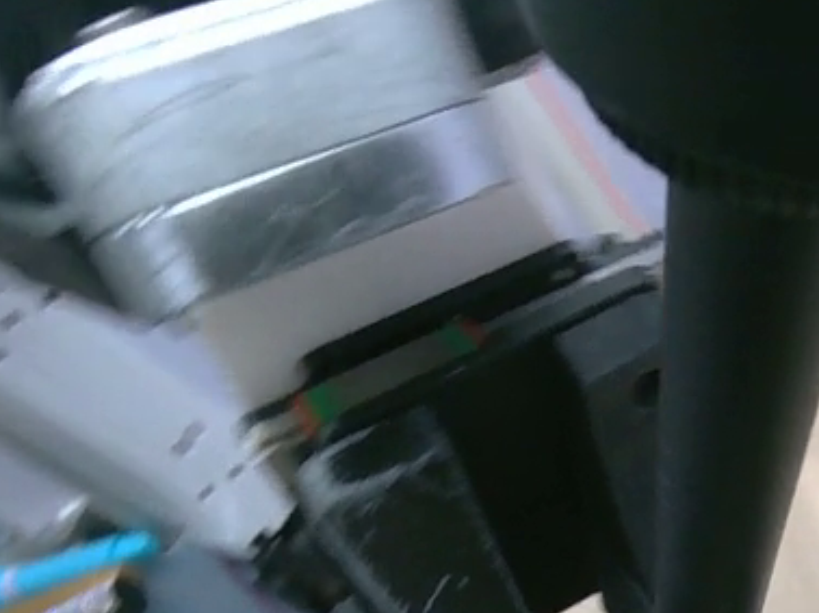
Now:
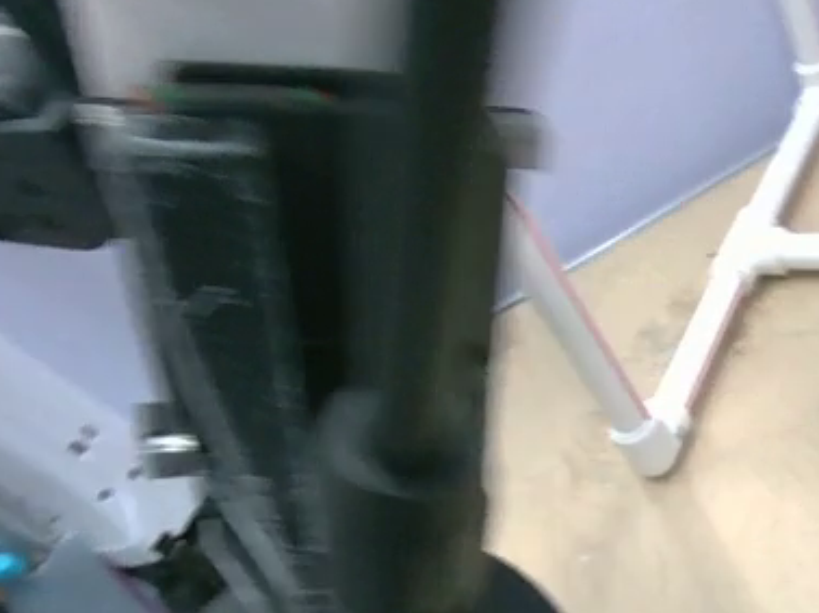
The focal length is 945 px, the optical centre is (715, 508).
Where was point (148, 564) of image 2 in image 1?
[247, 558]
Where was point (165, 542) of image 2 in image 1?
[262, 540]
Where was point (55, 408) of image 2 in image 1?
[160, 406]
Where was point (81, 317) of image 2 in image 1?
hidden
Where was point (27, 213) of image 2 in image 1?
moved
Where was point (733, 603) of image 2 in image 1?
out of view
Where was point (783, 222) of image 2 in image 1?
out of view
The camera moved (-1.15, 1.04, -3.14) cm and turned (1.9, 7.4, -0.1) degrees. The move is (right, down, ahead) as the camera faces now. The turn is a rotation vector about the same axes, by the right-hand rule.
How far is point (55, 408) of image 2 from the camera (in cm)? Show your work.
Same point in image 1: (160, 406)
Lens distortion: too large to triangulate
Estimated depth ~ 47.5 cm
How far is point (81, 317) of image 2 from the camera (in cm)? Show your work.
Same point in image 1: hidden, so can't triangulate
Estimated depth ~ 74.3 cm
